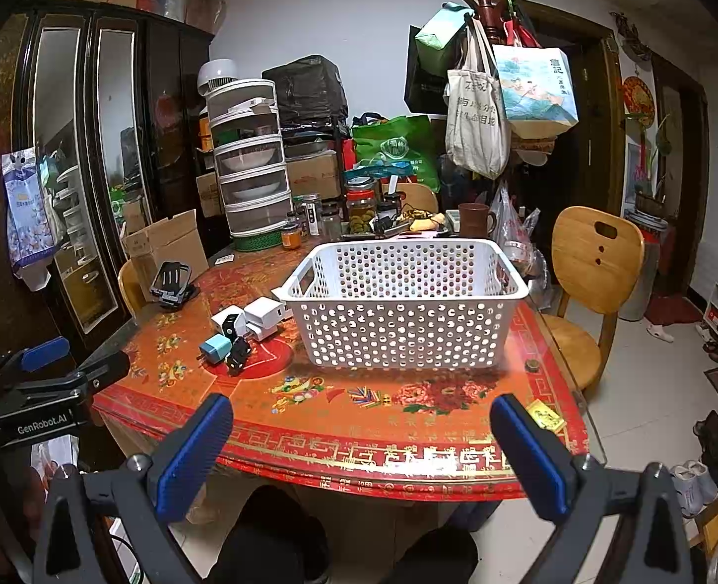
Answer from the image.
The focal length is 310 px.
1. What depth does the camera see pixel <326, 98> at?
Maybe 1227 millimetres.
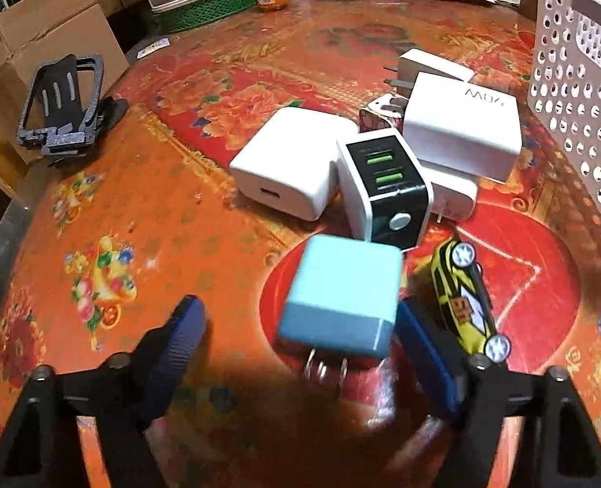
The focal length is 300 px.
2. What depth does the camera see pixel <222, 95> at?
Maybe 266 millimetres.
